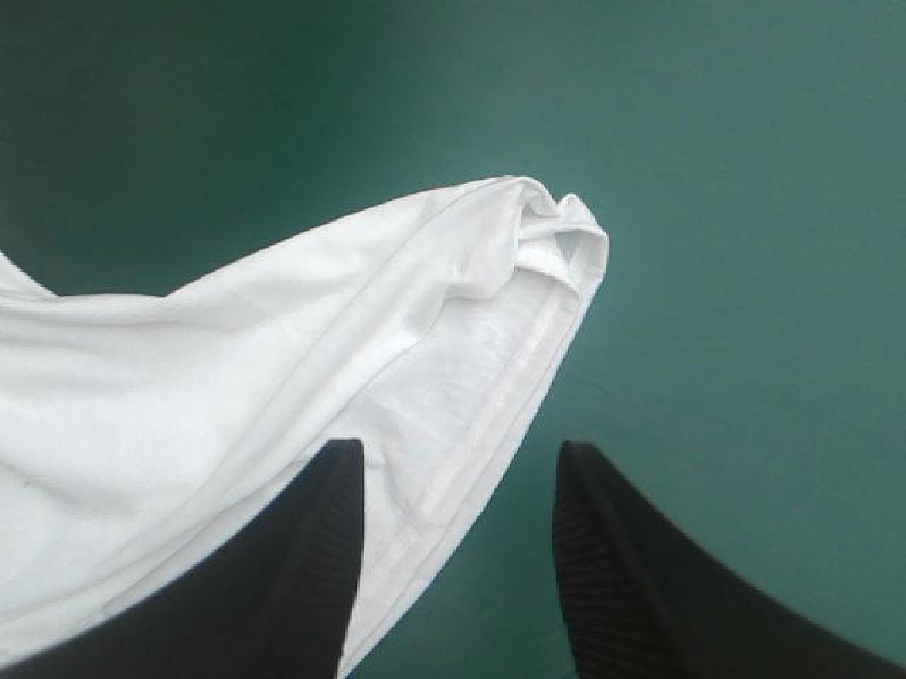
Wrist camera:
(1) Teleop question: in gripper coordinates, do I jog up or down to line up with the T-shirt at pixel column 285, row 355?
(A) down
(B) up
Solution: A
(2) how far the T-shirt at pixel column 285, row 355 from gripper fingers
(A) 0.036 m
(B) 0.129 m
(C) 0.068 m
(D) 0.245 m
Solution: D
